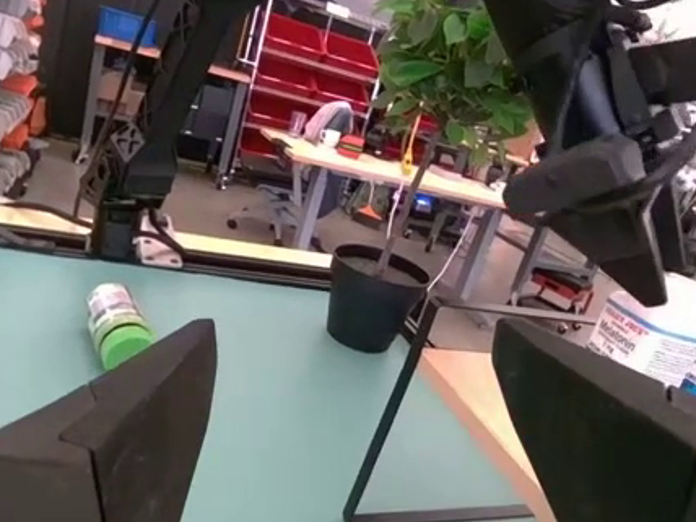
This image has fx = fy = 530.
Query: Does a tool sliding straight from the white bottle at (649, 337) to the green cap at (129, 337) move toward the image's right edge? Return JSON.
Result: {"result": "no"}
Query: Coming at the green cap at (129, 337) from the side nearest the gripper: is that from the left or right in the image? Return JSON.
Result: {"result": "right"}
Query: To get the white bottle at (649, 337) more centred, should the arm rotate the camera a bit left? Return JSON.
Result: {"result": "no"}
